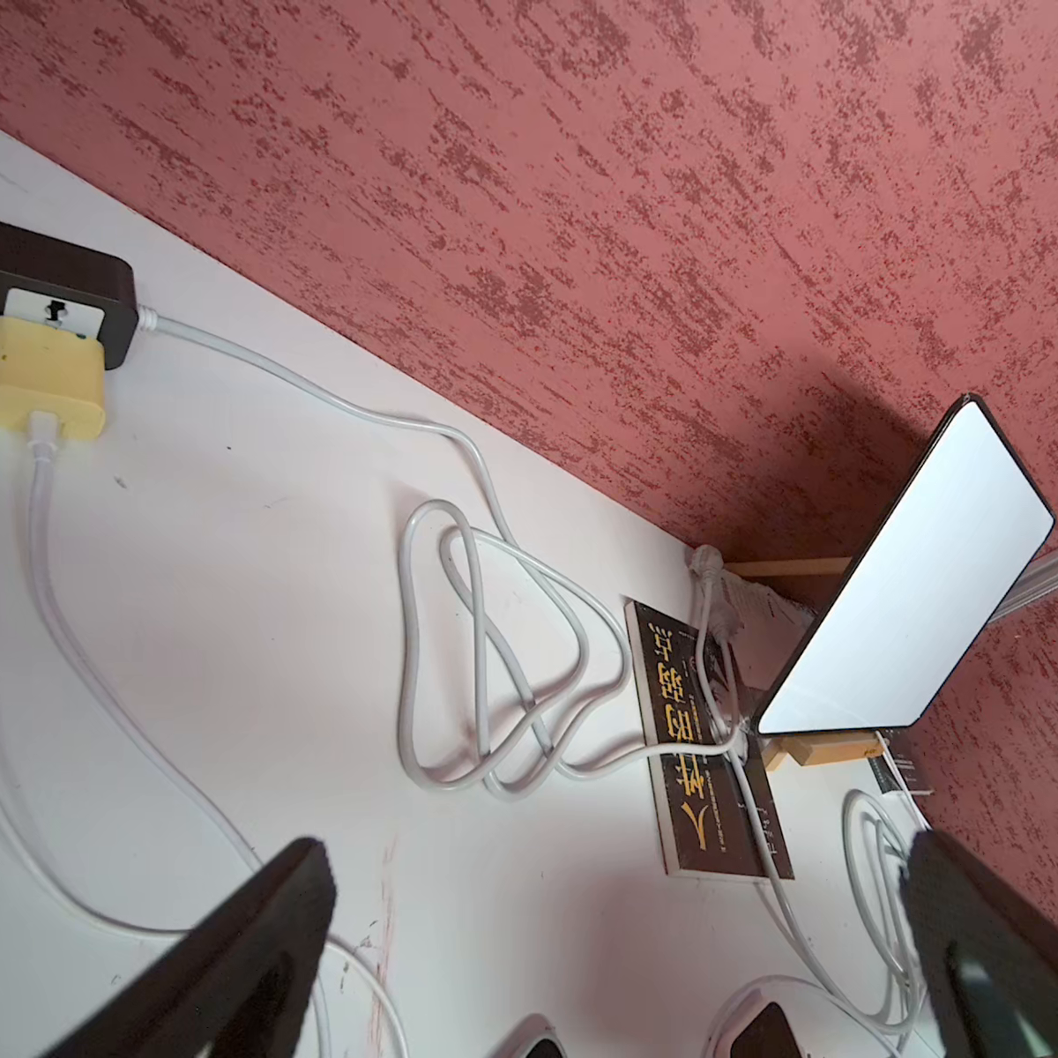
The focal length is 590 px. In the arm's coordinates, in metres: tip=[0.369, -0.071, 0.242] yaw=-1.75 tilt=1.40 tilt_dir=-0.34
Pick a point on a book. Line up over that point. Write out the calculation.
Book: at (704, 828)
Where the gripper would land: below the picture
Error right in the picture ≈ 0.285 m
Error up in the picture ≈ 0.161 m
Picture right, in the arm's axes = (cos(yaw), sin(yaw)) = (cos(-1.75), sin(-1.75)) = (-0.178, -0.984)
Picture up, in the arm's axes = (-sin(yaw), cos(yaw)) = (0.984, -0.178)
Move = error right · picture right + error up · picture up = 0.285 · (-0.178, -0.984) + 0.161 · (0.984, -0.178) = (0.108, -0.309) m
New position = tip + move = (0.369, -0.071) + (0.108, -0.309) = (0.477, -0.380) m
Distance to move = √(0.108² + (-0.309)²) = 0.327 m
Lined up before moving (within 0.02 m)? 0.327 ≥ 0.02, so no
